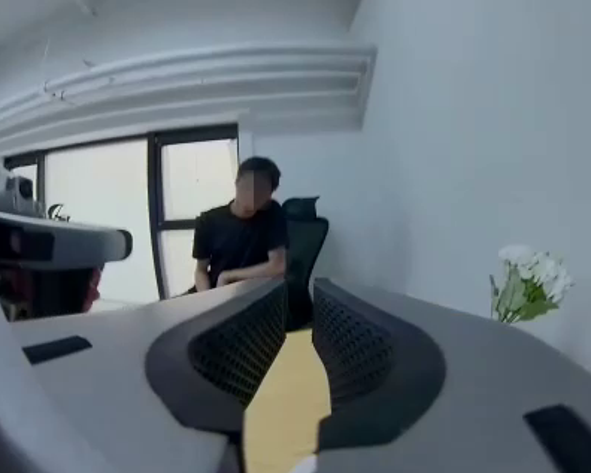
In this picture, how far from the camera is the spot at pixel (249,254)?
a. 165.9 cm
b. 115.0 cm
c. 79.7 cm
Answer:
b
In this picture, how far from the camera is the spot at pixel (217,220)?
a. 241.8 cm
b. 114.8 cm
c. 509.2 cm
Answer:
b
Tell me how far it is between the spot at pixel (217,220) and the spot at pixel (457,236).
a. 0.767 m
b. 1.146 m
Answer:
b
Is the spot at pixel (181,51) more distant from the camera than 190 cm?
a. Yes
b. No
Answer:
b
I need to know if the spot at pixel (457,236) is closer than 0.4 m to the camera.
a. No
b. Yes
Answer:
a
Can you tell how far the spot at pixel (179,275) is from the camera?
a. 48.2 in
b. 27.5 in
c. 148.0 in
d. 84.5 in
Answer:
d
